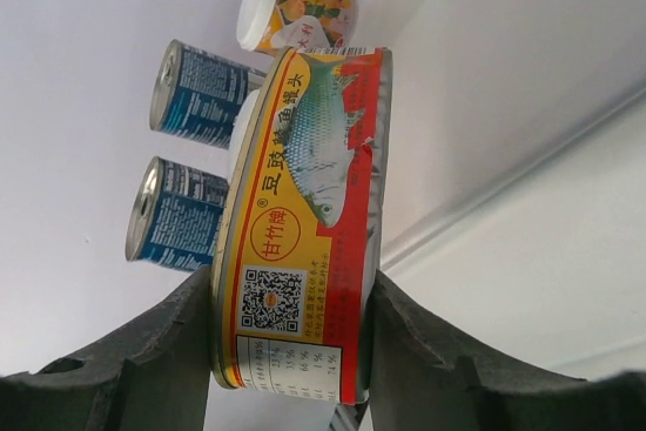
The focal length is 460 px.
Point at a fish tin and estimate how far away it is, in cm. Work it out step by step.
Position in the image: (202, 87)
Edges: (188, 137), (217, 57)
Size in pixels = √((217 − 188)² + (137 − 57)²) = 85 px
Real size ≈ 7.7 cm
Depth = focal length × real size ÷ size in pixels = 460 × 7.7 ÷ 85 = 41.7 cm
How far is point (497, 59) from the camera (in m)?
0.192
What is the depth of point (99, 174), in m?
0.535
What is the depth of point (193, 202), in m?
0.336
